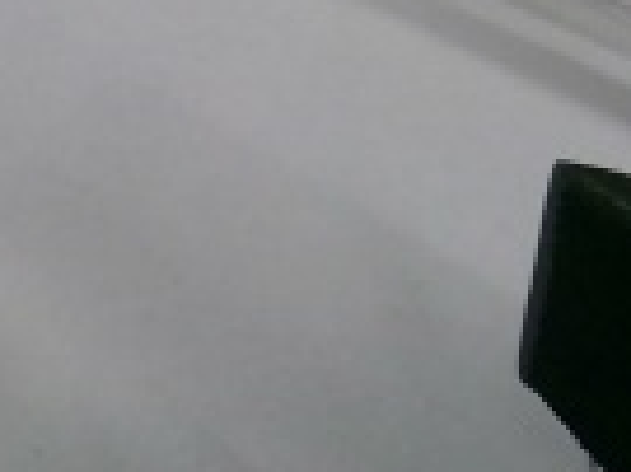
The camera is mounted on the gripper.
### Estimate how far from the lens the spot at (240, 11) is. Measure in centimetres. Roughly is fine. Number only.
19

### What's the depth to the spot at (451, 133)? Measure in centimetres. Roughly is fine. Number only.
18

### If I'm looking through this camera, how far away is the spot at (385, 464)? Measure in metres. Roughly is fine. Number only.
0.14

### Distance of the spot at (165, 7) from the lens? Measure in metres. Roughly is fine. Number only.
0.19

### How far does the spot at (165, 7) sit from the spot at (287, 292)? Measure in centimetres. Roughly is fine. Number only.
6

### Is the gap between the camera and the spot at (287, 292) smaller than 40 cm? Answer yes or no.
yes

